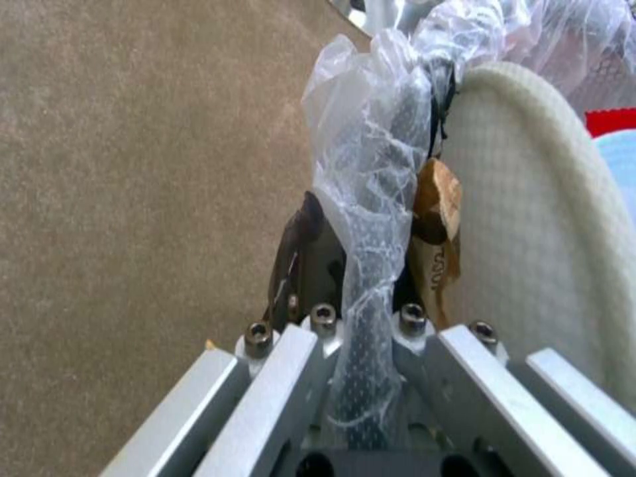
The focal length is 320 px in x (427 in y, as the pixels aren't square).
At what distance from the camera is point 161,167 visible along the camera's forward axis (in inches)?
17.84

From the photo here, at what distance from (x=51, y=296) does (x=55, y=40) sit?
0.909 feet

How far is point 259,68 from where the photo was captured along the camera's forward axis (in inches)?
23.51

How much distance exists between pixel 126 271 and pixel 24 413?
0.139 m

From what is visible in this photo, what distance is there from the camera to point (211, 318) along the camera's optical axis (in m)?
0.422

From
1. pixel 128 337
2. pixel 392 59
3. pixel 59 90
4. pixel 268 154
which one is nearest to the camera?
pixel 392 59

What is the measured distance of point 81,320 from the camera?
0.358 m

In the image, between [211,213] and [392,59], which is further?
[211,213]

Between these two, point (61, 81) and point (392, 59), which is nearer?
point (392, 59)

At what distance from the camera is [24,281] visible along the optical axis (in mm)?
345

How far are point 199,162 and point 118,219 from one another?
5.01 inches

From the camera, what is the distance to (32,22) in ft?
1.421

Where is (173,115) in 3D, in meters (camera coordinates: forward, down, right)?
(0.487, -0.143, -0.219)

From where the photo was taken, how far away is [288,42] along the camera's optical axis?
0.655 meters

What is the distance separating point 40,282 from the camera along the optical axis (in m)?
0.351

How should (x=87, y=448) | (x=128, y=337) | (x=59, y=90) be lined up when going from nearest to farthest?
(x=87, y=448) → (x=128, y=337) → (x=59, y=90)

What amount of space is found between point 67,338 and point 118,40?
33.8cm

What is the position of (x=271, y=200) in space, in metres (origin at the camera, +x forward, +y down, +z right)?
(0.522, -0.049, -0.074)

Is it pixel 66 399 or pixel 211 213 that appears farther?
pixel 211 213

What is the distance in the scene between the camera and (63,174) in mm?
394

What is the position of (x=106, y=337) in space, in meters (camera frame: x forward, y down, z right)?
(0.363, 0.083, -0.240)

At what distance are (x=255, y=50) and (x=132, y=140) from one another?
271 mm

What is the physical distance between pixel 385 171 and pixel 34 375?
0.397m
